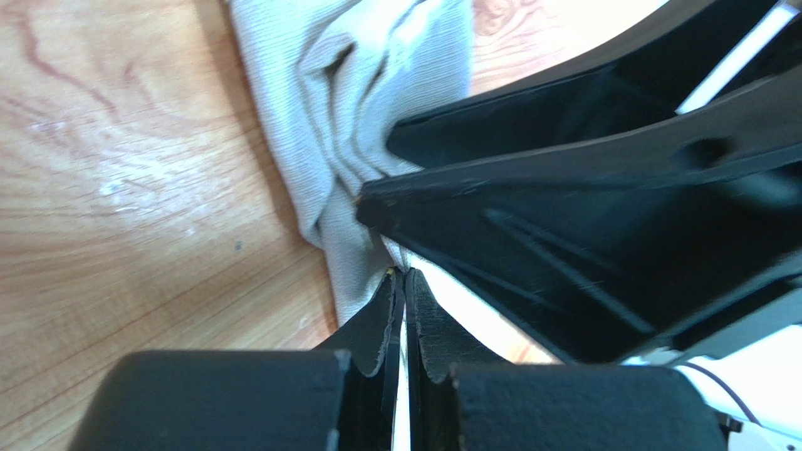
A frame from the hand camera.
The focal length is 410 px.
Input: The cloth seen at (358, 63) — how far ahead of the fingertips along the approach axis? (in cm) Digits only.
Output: 3.7
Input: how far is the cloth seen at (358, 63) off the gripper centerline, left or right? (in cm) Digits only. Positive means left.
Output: 1.5
